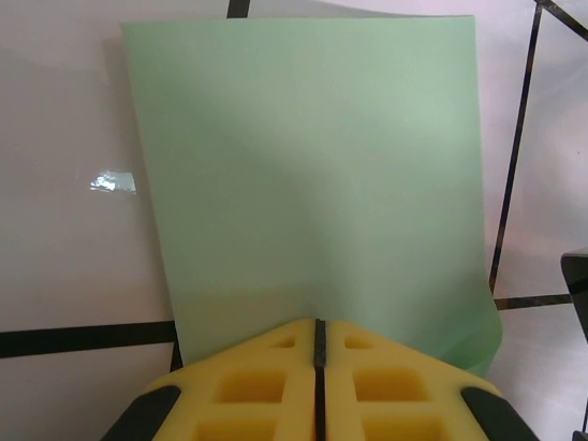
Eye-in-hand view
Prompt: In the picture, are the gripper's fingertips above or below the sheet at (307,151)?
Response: below

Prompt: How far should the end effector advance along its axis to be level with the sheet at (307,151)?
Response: 1.3 cm

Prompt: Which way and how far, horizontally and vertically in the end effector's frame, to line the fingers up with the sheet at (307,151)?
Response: left 0.3 cm and up 4.0 cm

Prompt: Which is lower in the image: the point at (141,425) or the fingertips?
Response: the point at (141,425)

